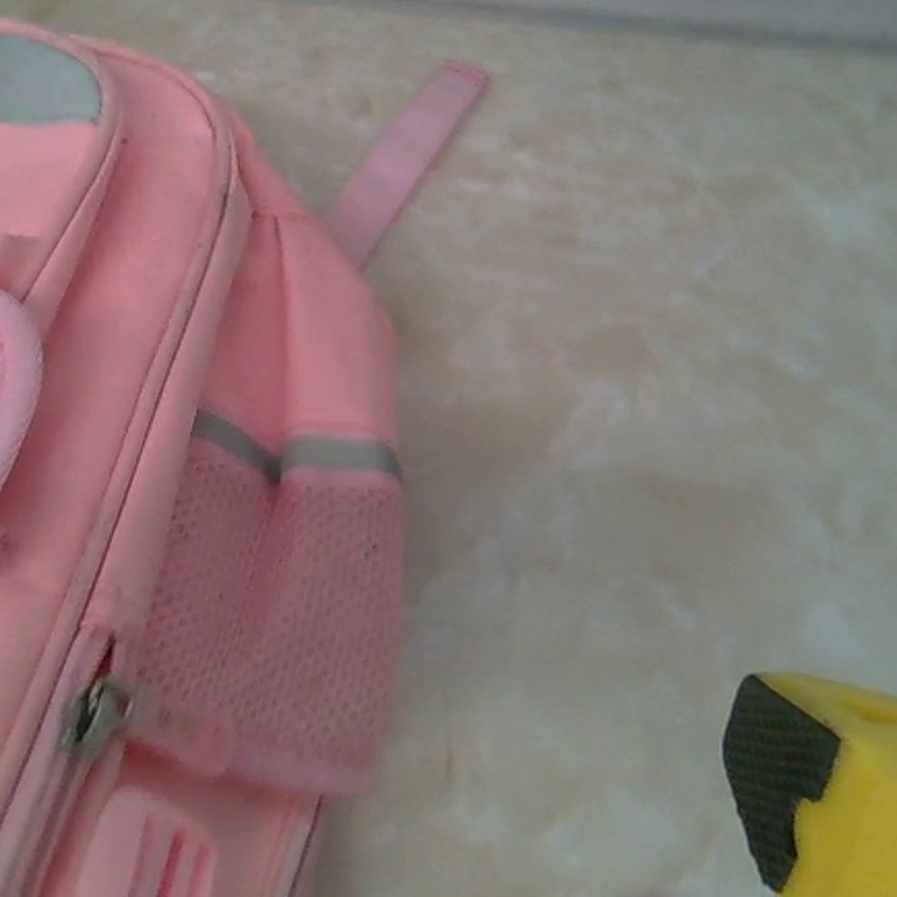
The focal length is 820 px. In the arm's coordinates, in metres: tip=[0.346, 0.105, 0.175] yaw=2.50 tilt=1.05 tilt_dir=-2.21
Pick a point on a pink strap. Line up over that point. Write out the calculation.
Pink strap: at (401, 153)
Spot straight below the gripper: (332, 859)
Gap right in the picture: about 0.033 m
Gap up in the picture: about 0.295 m
Picture right, in the arm's axes = (cos(yaw), sin(yaw)) = (cos(2.50), sin(2.50)) = (-0.801, 0.598)
Picture up, in the arm's axes = (-sin(yaw), cos(yaw)) = (-0.598, -0.801)
Move = gap right * picture right + gap up * picture up = 0.033 * (-0.801, 0.598) + 0.295 * (-0.598, -0.801) = (-0.203, -0.217) m
Goal = tip + move = (0.346, 0.105) + (-0.203, -0.217) = (0.143, -0.112) m
Length of the move = sqrt((-0.203)^2 + (-0.217)^2) = 0.297 m
Lined up before the move (within 0.02 m)? 0.297 >= 0.02, so no
